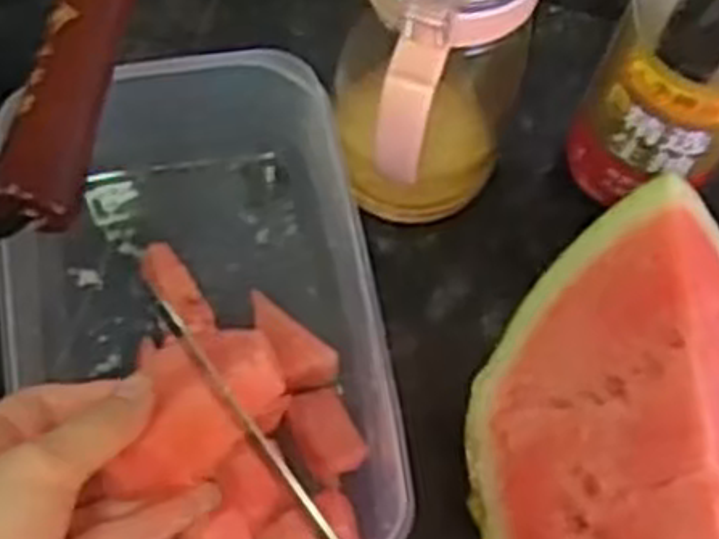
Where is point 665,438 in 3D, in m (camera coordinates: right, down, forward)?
(0.114, 0.063, 0.433)

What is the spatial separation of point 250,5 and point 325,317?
18.1 cm

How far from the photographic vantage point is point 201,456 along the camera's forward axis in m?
0.392

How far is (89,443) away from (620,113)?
0.265 m

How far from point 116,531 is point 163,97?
23.6 cm

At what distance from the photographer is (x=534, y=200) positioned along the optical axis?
0.571m

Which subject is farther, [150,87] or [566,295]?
[150,87]

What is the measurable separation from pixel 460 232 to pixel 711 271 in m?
0.135

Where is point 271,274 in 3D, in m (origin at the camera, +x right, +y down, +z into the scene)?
(-0.042, 0.002, 0.542)

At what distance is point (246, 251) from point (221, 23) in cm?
13.1

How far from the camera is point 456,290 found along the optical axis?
1.793 ft

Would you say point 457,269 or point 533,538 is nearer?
point 533,538

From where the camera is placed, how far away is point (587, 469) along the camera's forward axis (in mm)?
447

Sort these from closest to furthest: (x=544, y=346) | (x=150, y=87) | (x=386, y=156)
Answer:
(x=386, y=156)
(x=544, y=346)
(x=150, y=87)

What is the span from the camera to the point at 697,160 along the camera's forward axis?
501 mm

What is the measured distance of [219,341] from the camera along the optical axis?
416 mm

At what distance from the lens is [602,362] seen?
45.9 cm

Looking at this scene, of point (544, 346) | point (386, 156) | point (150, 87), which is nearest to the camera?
point (386, 156)

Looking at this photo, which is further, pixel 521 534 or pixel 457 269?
pixel 457 269

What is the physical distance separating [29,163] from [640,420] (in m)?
0.246

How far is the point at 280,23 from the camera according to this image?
0.603 meters

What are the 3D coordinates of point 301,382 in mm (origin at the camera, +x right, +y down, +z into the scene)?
(-26, 50, 506)

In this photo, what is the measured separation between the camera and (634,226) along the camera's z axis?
0.467 metres
